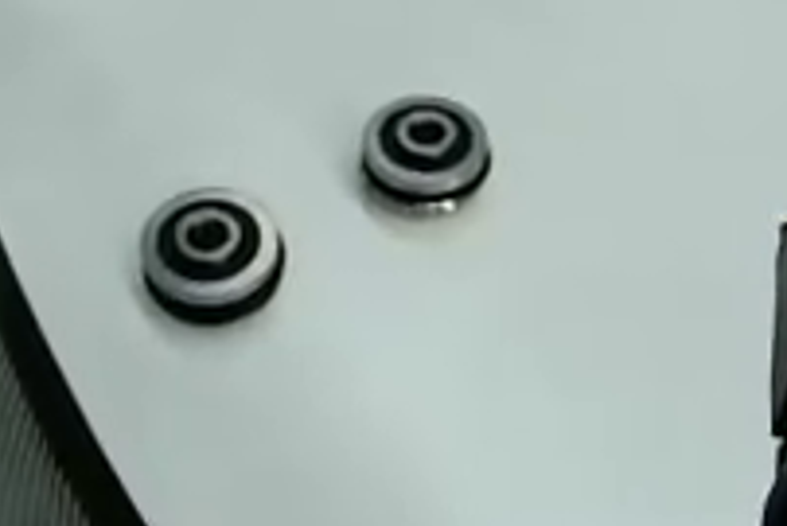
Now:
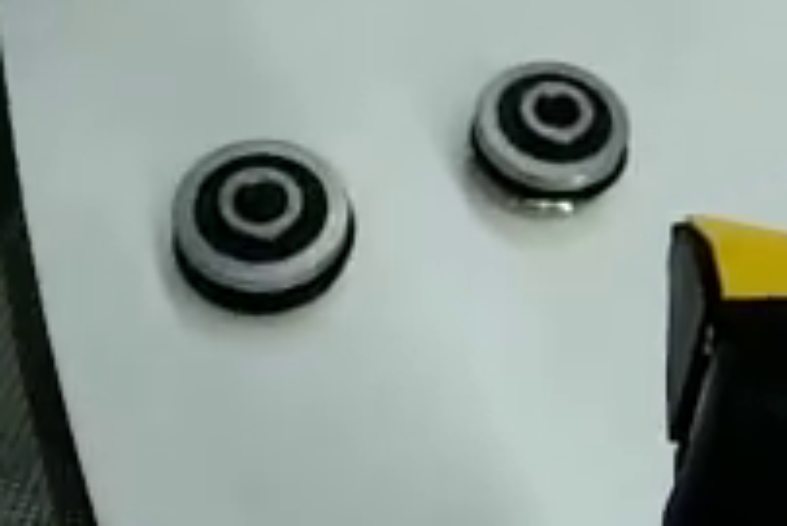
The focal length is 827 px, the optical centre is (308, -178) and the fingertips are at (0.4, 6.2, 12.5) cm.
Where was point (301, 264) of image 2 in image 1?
[247, 279]
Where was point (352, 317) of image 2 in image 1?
[293, 319]
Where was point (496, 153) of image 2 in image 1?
[384, 172]
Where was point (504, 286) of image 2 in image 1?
[408, 279]
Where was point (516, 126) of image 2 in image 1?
[396, 148]
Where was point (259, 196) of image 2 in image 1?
[206, 232]
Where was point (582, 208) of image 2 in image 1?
[461, 206]
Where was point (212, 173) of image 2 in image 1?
[167, 219]
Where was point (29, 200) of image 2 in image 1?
[9, 251]
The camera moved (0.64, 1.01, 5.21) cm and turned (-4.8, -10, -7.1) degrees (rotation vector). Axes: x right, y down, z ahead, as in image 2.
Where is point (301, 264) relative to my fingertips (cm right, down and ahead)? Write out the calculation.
In image 1: (247, 279)
Lens distortion: too large to triangulate
Depth ≈ 16.5 cm
Right of the camera ≈ -0.2 cm
Down from the camera ≈ 9.8 cm
From the fingertips = (right, down, depth) - fingertips = (-0.2, 9.8, 16.5) - (0.4, 6.2, 12.5) = (-0.6, 3.6, 4.0) cm
Between the fingers? no
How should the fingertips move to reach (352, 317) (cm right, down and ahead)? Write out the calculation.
In image 1: (293, 319)
Lens distortion: too large to triangulate
Depth ≈ 17.0 cm
Right of the camera ≈ 1.0 cm
Down from the camera ≈ 11.7 cm
From the fingertips = (right, down, depth) - fingertips = (1.0, 11.7, 17.0) - (0.4, 6.2, 12.5) = (0.6, 5.5, 4.5) cm
Between the fingers? no
